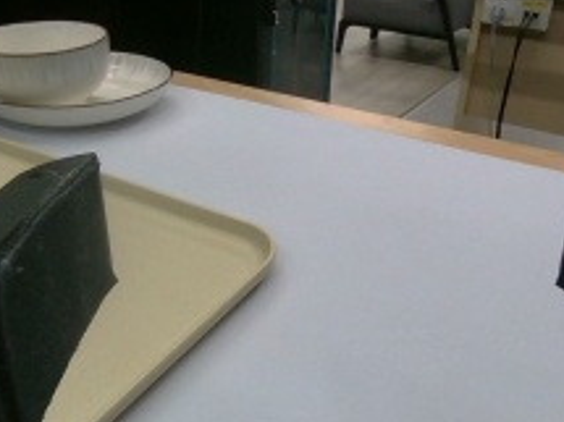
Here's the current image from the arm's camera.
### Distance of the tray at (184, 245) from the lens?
34 centimeters

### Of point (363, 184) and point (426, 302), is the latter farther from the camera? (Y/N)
N

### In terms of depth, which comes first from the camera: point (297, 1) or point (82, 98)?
point (82, 98)

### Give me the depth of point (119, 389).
24 centimeters

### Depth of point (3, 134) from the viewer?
48 centimeters

